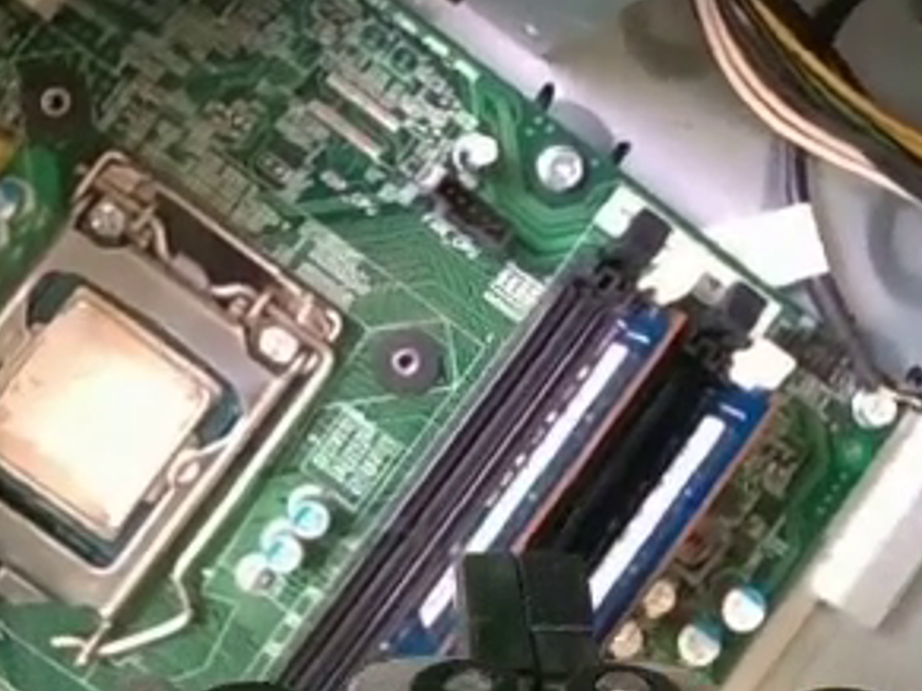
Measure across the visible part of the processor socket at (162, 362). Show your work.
Actual size: about 6.9 cm
Endpoints: (12, 580), (244, 244)
Size in pixels = sqrt((244 - 12)^2 + (580 - 244)^2) = 408 px
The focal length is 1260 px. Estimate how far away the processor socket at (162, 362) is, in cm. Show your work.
Depth = focal length * actual size / size in pixels = 1260 * 6.9 / 408 = 21.3 cm
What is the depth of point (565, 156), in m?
0.221
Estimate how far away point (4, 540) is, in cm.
21.0
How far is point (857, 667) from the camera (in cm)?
24.6
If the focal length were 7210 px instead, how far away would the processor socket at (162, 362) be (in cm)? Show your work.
Depth = focal length * actual size / size in pixels = 7210 * 6.9 / 408 = 121.9 cm
